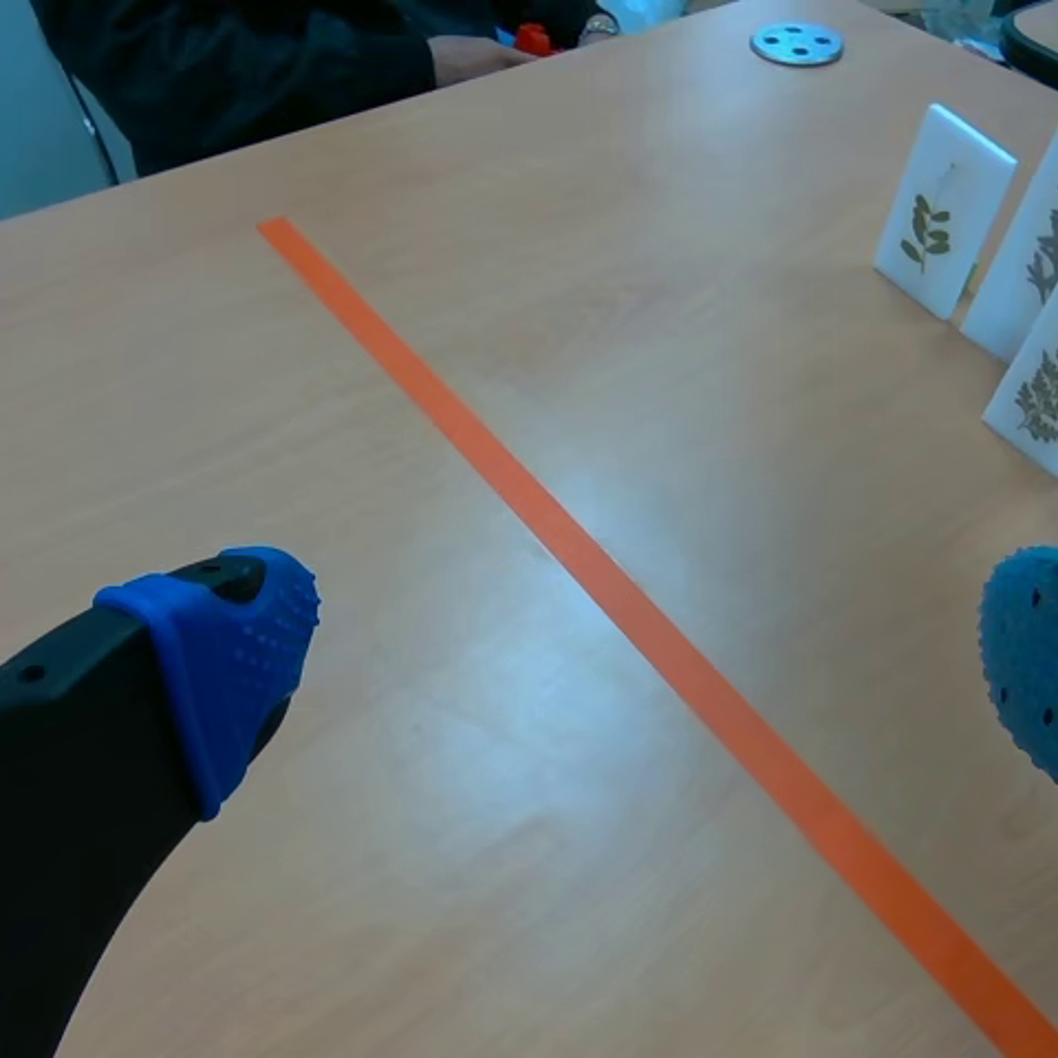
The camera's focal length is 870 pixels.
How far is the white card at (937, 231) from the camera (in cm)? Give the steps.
True size: about 8.8 cm
Edge pixels: (914, 296), (974, 130)
Size in the image = sqrt((974 - 914)^2 + (296 - 130)^2) = 177 px
Distance = focal length * true size / size in the image = 870 * 8.8 / 177 = 43.3 cm
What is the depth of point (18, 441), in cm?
40.2
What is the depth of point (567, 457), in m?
0.404
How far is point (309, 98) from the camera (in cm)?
74.1
